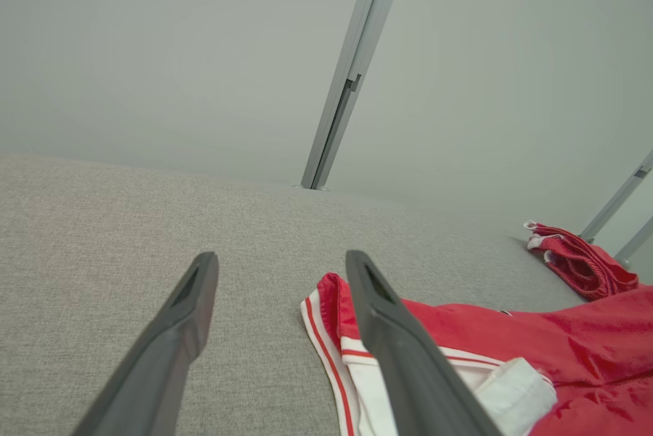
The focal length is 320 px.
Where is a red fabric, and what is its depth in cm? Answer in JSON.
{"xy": [579, 261], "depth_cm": 41.0}
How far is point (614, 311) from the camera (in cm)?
29.4
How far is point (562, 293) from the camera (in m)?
0.39
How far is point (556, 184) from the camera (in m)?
0.94
